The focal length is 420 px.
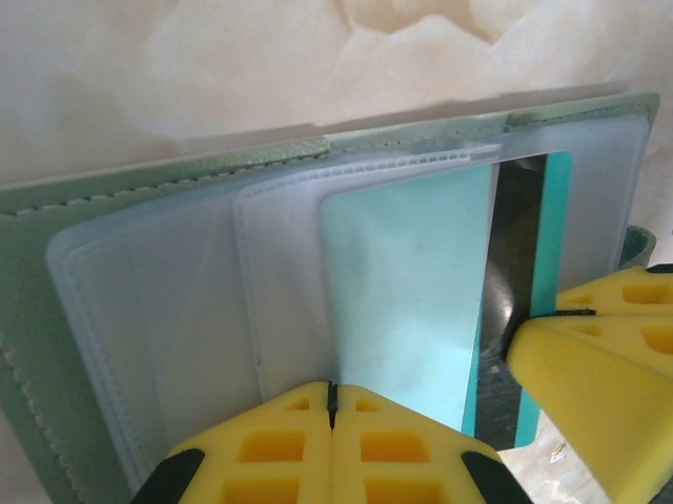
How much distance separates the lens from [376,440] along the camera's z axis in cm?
7.1

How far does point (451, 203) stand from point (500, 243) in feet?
0.053

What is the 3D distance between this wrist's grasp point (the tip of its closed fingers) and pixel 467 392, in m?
0.037

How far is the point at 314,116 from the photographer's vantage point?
7.2cm

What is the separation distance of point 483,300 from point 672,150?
10.2cm

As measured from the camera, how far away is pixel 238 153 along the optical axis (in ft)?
0.221

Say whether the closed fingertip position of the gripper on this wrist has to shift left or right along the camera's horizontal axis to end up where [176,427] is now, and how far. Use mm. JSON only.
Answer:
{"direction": "left", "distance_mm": 30}

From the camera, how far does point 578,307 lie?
99mm

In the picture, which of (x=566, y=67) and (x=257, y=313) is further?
(x=566, y=67)

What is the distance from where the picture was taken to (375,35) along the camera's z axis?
0.072m

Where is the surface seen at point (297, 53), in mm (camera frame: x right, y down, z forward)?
(-5, -33, 67)

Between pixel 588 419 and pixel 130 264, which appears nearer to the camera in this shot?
pixel 130 264

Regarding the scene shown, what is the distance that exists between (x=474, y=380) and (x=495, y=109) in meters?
0.066

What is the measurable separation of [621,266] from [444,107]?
3.34 inches

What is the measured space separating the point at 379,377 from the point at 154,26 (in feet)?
0.263

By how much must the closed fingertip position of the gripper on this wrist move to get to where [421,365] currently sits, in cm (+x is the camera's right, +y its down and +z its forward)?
(2.1, -0.8, 0.5)

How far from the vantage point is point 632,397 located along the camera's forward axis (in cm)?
7.8

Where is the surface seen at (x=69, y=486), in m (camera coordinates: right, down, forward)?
(-0.045, 0.040, 0.071)

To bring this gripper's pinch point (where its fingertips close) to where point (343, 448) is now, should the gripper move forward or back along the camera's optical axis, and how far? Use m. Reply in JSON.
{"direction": "back", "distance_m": 0.030}

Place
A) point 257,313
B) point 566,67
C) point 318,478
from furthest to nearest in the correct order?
point 566,67
point 257,313
point 318,478

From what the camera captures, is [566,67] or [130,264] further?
[566,67]

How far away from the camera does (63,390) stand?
6.5cm

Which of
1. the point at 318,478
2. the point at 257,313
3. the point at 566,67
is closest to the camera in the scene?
the point at 318,478

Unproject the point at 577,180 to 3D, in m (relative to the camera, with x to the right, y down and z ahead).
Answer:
(0.062, -0.019, 0.103)

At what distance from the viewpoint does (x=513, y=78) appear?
9.1 cm

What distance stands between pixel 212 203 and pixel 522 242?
67 millimetres

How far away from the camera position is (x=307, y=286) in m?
0.080
